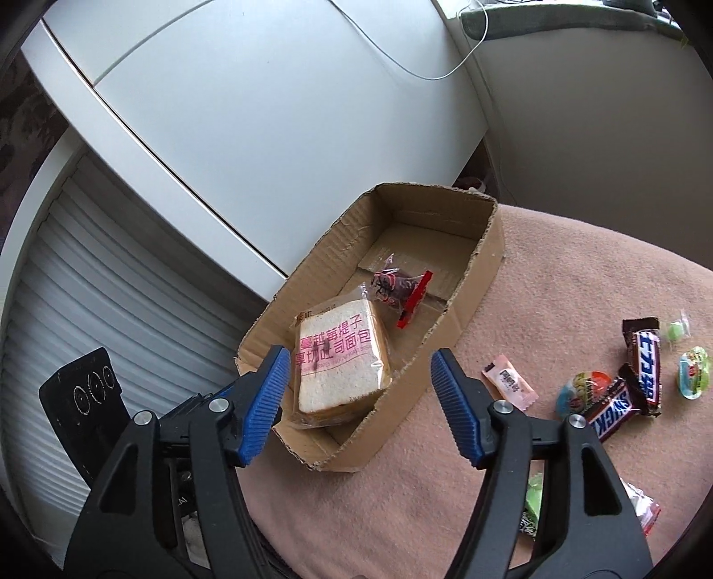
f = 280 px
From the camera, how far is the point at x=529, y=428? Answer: 60 millimetres.
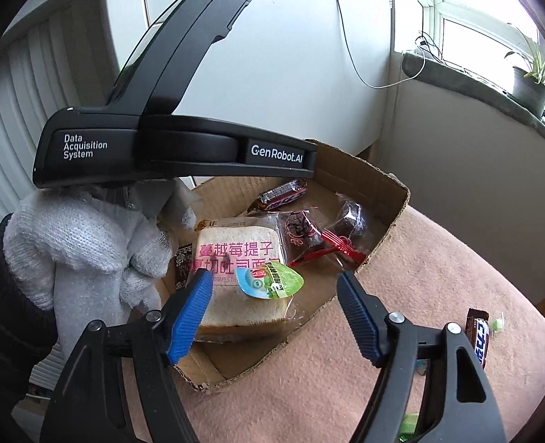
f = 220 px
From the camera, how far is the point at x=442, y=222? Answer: 588 millimetres.
